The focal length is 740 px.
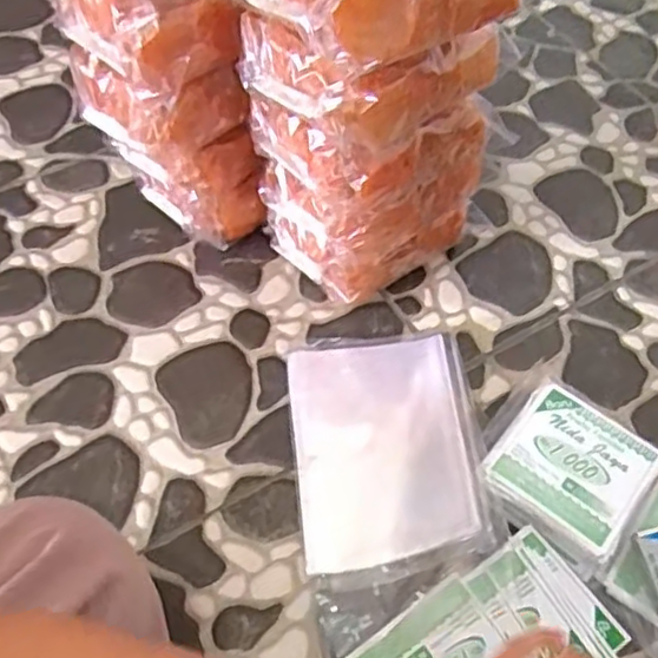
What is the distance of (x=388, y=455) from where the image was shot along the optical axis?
54.3 centimetres

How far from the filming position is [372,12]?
400 mm

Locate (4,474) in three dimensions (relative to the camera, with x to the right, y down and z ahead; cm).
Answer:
(-23.8, 10.7, 55.4)

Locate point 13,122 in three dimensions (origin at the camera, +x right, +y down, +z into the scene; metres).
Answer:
(-0.322, -0.212, 0.763)

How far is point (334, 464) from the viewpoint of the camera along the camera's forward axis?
1.804 ft

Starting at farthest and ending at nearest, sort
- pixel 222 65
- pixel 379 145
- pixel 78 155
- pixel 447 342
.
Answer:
pixel 78 155
pixel 447 342
pixel 222 65
pixel 379 145

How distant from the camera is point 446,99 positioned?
1.595 ft

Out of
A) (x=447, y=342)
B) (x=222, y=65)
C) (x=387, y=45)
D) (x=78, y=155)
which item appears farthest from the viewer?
(x=78, y=155)

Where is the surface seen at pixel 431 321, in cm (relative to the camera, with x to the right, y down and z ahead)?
(8.7, -0.7, 62.4)

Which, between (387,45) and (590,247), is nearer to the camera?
(387,45)

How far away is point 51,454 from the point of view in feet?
1.843

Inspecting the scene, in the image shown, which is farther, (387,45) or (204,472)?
(204,472)

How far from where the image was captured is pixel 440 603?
49.3cm

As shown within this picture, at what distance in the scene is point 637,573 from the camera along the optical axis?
0.489 meters

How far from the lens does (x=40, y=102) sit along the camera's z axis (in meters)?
0.780

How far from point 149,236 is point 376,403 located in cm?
27.1

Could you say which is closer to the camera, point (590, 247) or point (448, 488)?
point (448, 488)

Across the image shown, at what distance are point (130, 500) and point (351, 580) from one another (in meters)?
0.172

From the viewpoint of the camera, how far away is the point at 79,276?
0.657m

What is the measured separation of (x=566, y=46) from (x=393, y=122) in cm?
45.2

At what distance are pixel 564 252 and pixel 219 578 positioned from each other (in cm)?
40.5

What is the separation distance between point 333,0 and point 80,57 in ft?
0.775

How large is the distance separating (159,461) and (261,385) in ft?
0.320
